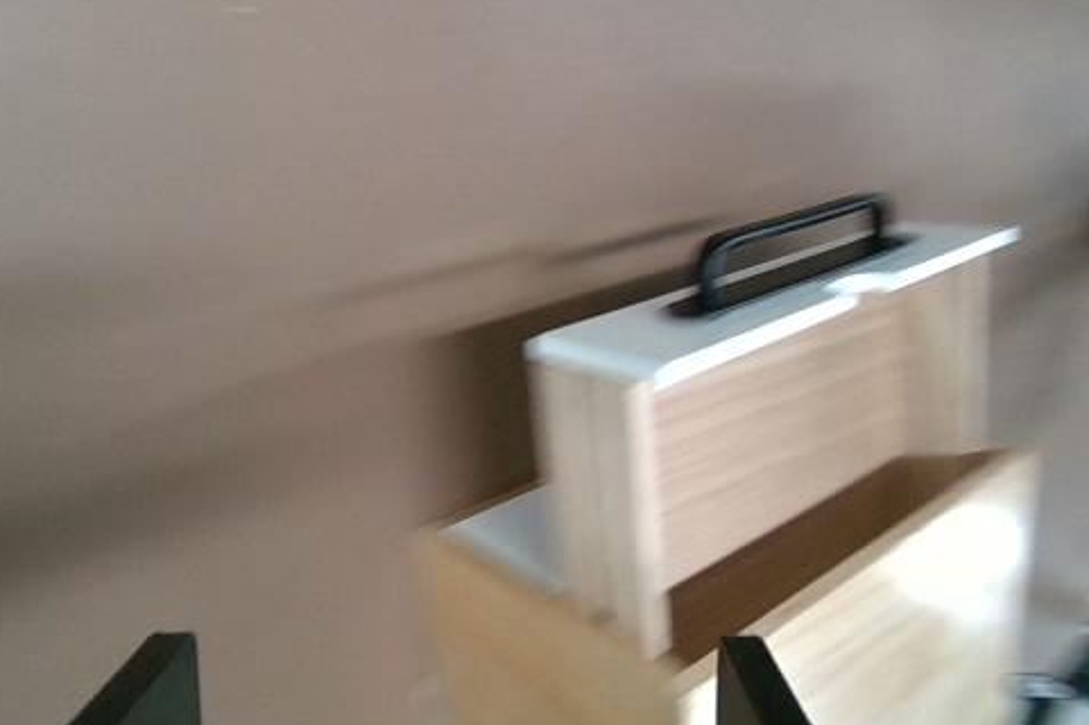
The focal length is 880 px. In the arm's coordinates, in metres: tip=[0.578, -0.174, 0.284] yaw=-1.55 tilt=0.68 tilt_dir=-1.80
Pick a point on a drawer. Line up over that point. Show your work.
Drawer: at (759, 424)
Where the gripper would land: (88, 344)
Error right in the picture ~ 0.371 m
Error up in the picture ~ -0.107 m
Picture right, in the arm's axes = (cos(yaw), sin(yaw)) = (cos(-1.55), sin(-1.55)) = (0.021, -1.000)
Picture up, in the arm's axes = (-sin(yaw), cos(yaw)) = (1.000, 0.021)
Move = error right * picture right + error up * picture up = 0.371 * (0.021, -1.000) + (-0.107) * (1.000, 0.021) = (-0.099, -0.373) m
Target = tip + move = (0.578, -0.174) + (-0.099, -0.373) = (0.479, -0.547) m
Distance to move = sqrt((-0.099)**2 + (-0.373)**2) = 0.386 m
Lined up before the move (within 0.02 m)? 0.386 >= 0.02, so no
